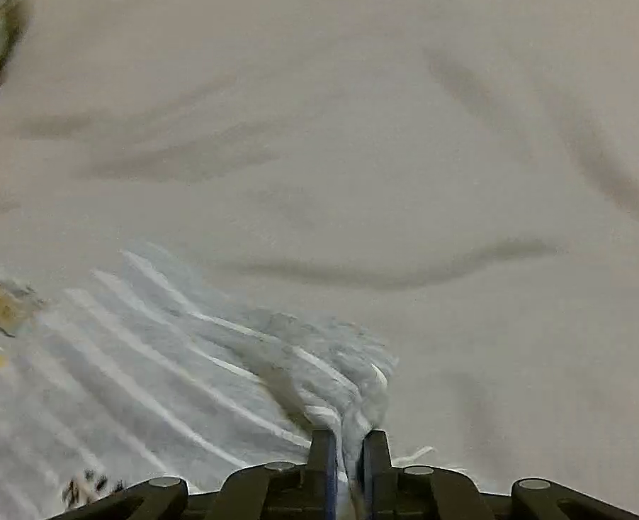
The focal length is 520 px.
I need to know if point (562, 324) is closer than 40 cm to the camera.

yep

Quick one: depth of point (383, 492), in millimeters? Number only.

96

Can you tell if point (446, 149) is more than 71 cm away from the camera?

nope

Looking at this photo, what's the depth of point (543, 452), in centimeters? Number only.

22.7

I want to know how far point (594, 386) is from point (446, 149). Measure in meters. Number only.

0.188

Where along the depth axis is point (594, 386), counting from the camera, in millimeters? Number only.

247

